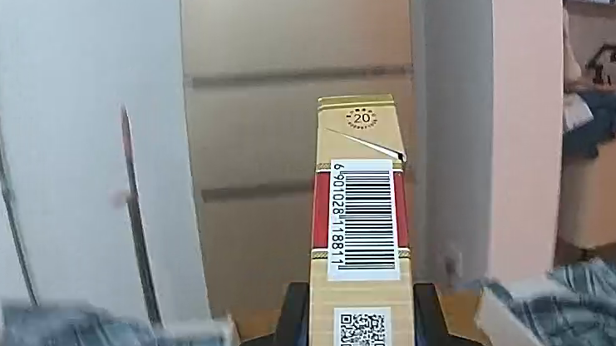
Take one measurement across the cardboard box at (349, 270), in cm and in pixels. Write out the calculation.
True size ≈ 2.2 cm
Opposite edges: (310, 270), (410, 270)
Apparent size = 410 - 310 = 100 px
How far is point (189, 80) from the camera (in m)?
1.038
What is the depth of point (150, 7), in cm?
143.4
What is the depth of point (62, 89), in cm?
140.3
